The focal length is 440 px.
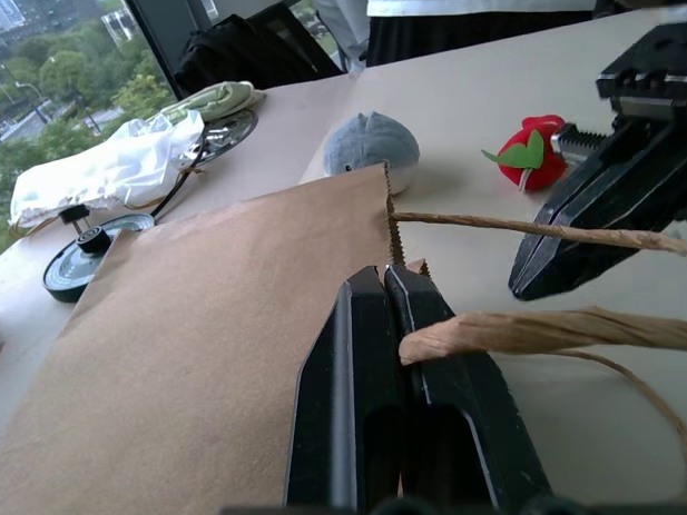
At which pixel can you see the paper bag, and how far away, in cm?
(202, 357), 13.9 cm

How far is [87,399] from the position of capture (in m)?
0.148

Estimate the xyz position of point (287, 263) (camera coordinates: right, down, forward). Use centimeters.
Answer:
(-2.0, 0.2, 15.8)

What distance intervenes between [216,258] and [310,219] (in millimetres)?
44

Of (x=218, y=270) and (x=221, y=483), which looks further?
(x=218, y=270)

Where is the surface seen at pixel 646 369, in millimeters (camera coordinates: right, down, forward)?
(133, 50, 188)

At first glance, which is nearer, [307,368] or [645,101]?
[307,368]

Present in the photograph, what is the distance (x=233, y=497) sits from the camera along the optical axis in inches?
3.79

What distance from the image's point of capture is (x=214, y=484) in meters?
0.101

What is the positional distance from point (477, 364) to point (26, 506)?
13.7 centimetres

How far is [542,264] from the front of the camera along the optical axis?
0.143 metres

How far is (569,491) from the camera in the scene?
16.5 centimetres

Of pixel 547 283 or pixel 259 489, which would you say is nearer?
pixel 259 489

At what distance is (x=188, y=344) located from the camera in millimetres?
147

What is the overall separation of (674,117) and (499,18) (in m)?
0.621

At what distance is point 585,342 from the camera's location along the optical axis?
0.062 meters

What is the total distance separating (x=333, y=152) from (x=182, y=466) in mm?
267

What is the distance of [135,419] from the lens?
129mm
